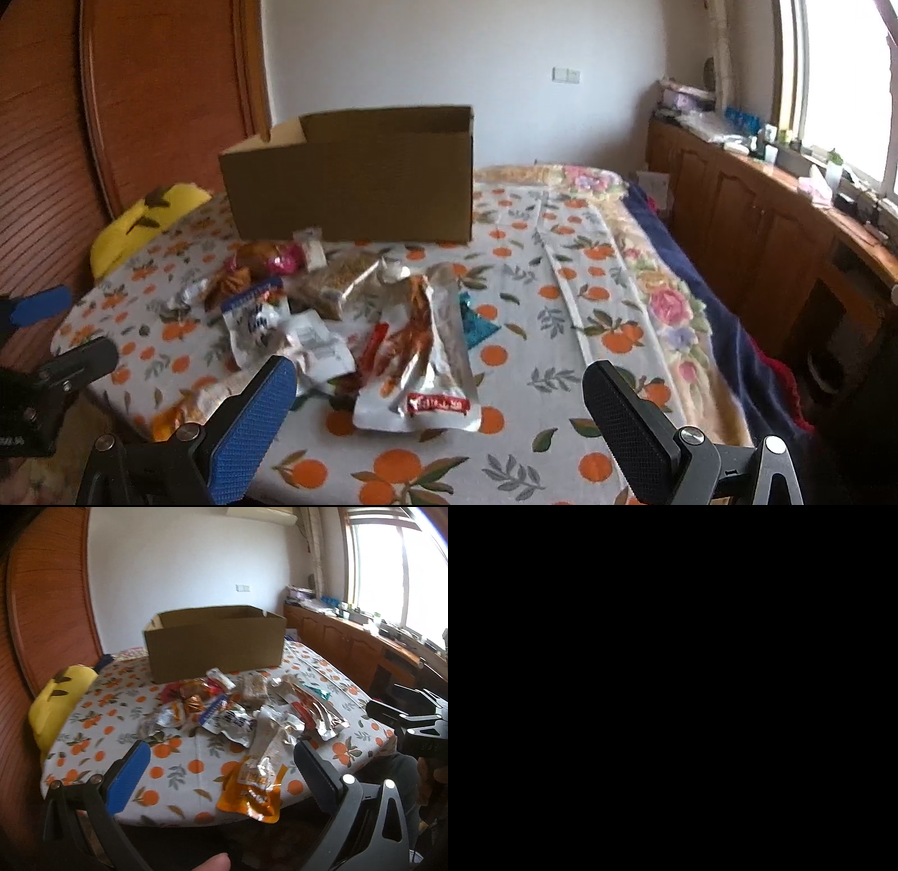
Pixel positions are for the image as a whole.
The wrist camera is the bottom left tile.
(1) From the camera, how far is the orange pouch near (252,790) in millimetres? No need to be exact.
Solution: approx. 158 mm
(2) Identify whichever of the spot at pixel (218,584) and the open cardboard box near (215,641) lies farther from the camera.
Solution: the spot at pixel (218,584)
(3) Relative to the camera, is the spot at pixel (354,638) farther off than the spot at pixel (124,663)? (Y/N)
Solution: Y
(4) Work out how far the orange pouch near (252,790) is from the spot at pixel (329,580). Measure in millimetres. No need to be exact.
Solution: approx. 2380 mm
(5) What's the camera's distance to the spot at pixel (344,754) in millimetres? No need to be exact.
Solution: approx. 194 mm
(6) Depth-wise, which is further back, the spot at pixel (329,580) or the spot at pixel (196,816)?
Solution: the spot at pixel (329,580)
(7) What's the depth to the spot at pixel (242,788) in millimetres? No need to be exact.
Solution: approx. 166 mm
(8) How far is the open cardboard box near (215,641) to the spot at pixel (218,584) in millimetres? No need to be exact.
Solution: approx. 1893 mm
